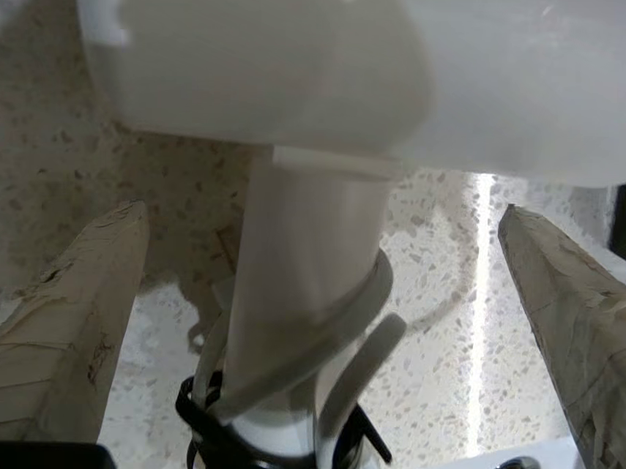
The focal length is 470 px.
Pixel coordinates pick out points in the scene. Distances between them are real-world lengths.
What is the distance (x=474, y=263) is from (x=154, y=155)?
12.2 centimetres

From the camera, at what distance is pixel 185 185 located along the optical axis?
14.8 centimetres

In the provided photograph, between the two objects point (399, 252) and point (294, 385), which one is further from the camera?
point (399, 252)

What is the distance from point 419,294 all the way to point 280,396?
0.08 m

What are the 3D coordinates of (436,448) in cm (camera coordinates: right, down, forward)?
(5.6, 9.7, 21.6)

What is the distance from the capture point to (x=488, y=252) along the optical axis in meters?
0.18

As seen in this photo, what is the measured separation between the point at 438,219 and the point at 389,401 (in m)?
0.08

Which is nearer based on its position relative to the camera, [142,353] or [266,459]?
[266,459]

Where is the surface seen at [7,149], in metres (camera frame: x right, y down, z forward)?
(-0.090, -0.025, 0.134)

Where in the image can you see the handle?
(307, 275)

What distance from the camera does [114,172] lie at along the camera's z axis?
5.61 inches

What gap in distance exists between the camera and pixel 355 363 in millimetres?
123

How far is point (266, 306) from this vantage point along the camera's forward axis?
0.12 meters

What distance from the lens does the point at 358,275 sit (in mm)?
118

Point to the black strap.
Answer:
(208, 422)

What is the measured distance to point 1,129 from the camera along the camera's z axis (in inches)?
5.19

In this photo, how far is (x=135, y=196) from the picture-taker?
0.480 feet

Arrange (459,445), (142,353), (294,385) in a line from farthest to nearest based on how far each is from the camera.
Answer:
(459,445), (142,353), (294,385)

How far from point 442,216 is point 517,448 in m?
0.13
